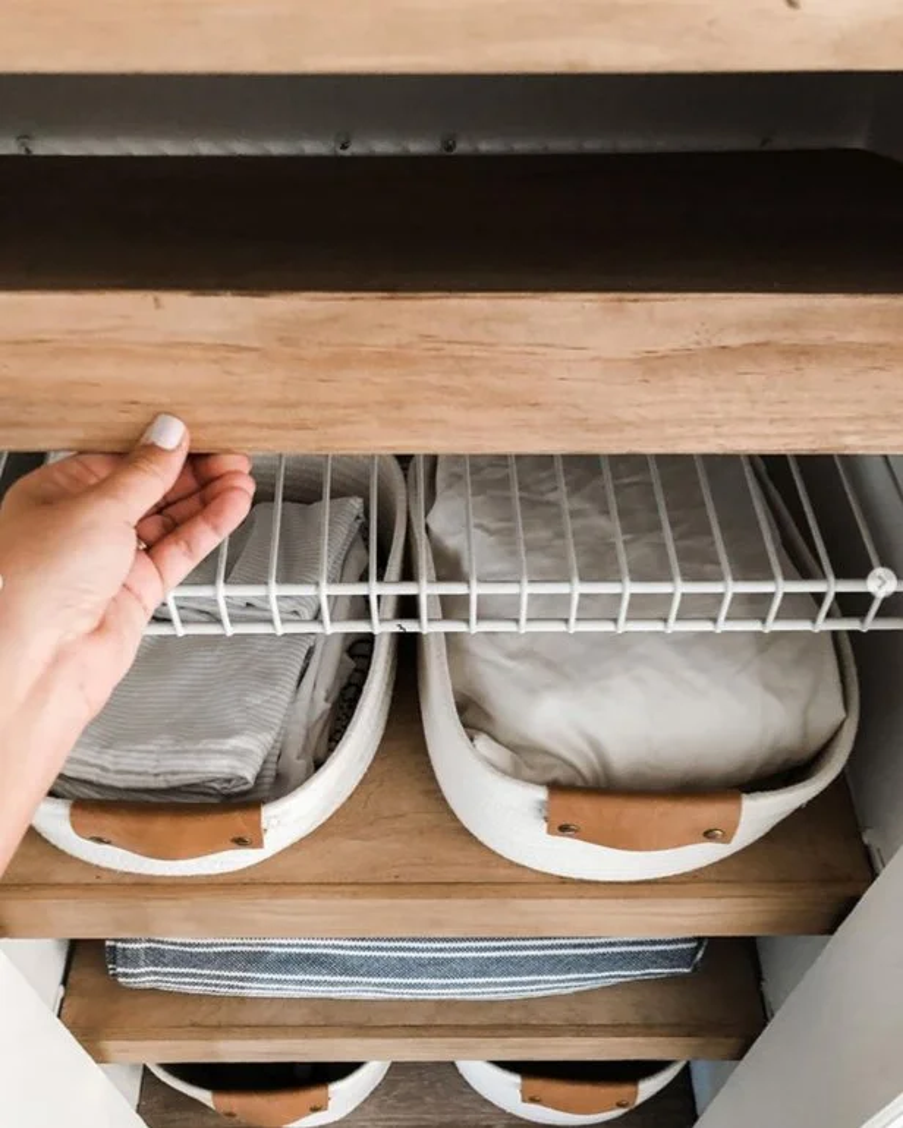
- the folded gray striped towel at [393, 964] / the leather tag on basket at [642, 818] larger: the folded gray striped towel
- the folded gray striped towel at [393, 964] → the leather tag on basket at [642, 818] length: 0.31 m
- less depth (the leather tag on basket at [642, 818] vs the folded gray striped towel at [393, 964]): the leather tag on basket
